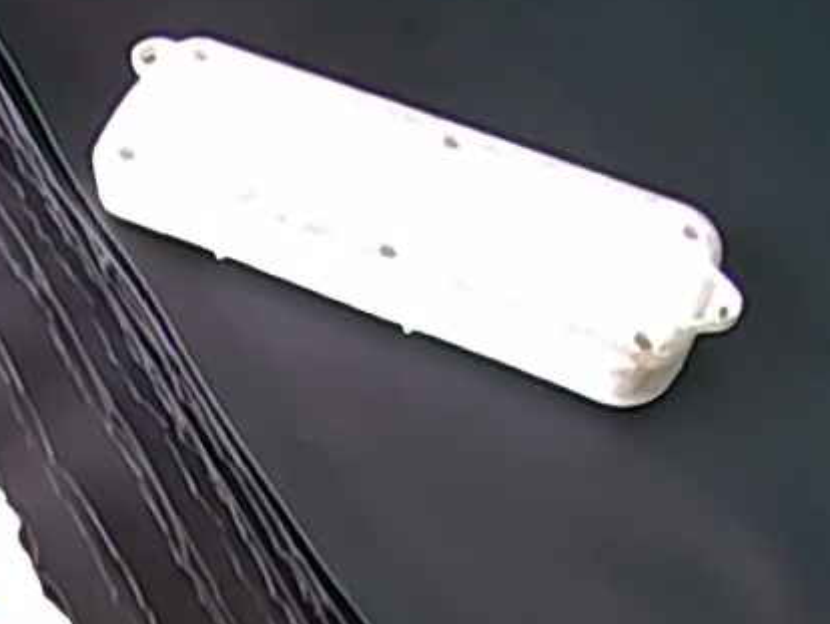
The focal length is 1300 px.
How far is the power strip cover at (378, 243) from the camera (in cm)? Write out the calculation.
Edges: (115, 107), (722, 333)
Actual size ≈ 16.5 cm
Apparent size = √((722 - 115)² + (333 - 107)²) = 648 px
Distance from the camera = focal length · actual size / apparent size = 1300 · 16.5 / 648 = 33.1 cm
